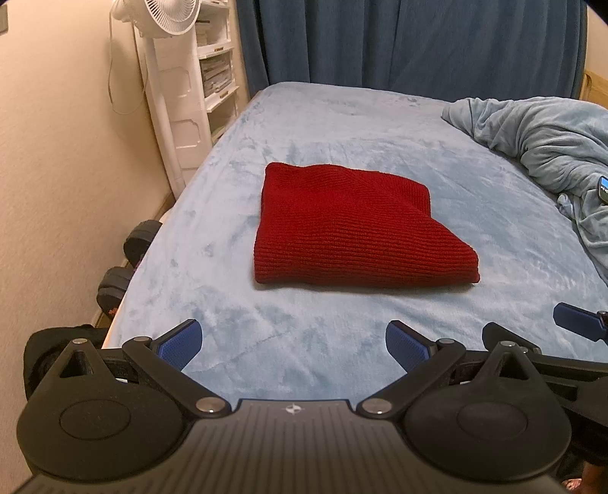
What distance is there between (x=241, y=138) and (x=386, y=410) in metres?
0.790

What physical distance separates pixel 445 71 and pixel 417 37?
0.230 m

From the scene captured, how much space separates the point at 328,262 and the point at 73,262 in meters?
0.771

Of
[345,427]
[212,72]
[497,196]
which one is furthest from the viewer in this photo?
[212,72]

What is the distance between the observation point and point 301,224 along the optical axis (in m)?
0.365

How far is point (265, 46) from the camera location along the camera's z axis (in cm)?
114.4

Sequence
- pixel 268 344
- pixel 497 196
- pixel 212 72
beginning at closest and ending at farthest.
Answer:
1. pixel 268 344
2. pixel 497 196
3. pixel 212 72

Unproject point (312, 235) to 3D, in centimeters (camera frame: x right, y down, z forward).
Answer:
(1.9, -2.2, 35.2)

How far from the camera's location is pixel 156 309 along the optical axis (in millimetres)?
348

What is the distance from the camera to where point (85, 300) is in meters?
0.700

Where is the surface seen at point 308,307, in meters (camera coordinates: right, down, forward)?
(0.015, 0.069, 0.356)

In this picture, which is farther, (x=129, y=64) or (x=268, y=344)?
(x=129, y=64)

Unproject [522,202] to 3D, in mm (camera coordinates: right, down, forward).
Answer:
(592, -133, 559)

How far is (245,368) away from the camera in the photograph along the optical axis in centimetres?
29.3

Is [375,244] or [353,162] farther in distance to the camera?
[353,162]

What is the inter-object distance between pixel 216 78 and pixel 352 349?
1.267 meters

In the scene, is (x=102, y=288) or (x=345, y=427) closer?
(x=345, y=427)

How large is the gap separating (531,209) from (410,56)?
1033mm

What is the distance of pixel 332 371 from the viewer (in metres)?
0.294

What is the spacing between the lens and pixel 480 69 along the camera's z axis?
1.005m

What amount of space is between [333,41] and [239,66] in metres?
0.500

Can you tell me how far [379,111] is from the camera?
3.213ft

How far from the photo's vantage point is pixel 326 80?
1249mm
